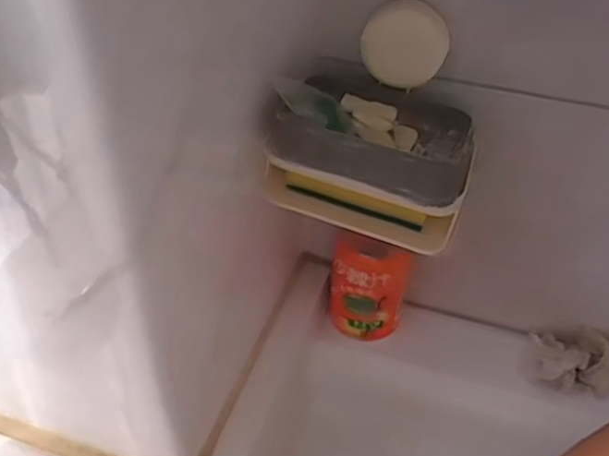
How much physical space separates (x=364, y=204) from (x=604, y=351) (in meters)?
0.237

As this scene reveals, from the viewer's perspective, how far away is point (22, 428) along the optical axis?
47.8cm

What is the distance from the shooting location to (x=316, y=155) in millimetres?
392

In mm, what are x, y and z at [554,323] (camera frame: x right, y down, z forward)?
(206, 78, 547)

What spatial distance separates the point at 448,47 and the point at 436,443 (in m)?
0.311

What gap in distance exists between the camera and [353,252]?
1.630ft

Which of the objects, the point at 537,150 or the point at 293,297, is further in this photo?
the point at 293,297

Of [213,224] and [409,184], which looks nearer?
[409,184]

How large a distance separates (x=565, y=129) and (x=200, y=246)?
0.286 metres

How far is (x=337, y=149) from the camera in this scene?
385 mm

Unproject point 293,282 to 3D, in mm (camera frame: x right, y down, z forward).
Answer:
(-10, 48, 576)

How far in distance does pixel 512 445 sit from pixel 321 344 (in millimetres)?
167

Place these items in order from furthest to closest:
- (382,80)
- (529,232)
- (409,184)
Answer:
1. (529,232)
2. (382,80)
3. (409,184)

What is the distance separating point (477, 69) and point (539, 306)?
0.218m

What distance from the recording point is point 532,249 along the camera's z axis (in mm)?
512

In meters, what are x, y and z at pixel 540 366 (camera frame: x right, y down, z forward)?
(0.183, 0.107, 0.518)

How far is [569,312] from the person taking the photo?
21.12 inches

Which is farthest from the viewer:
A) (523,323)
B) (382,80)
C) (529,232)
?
(523,323)

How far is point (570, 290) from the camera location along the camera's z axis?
52.5 cm

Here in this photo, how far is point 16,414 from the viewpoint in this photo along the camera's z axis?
474mm

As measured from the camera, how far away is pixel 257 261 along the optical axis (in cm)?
55.7

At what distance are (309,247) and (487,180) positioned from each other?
0.185 metres

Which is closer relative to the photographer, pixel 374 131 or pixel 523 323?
pixel 374 131
